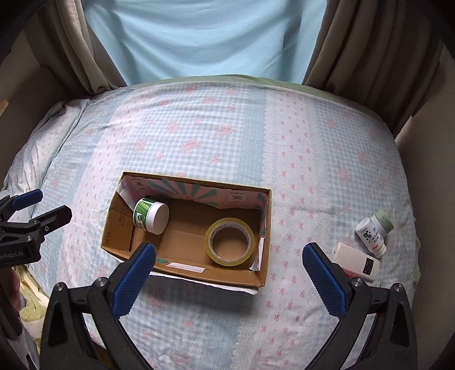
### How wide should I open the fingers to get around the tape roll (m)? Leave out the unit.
0.094

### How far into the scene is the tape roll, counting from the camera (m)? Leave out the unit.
0.343

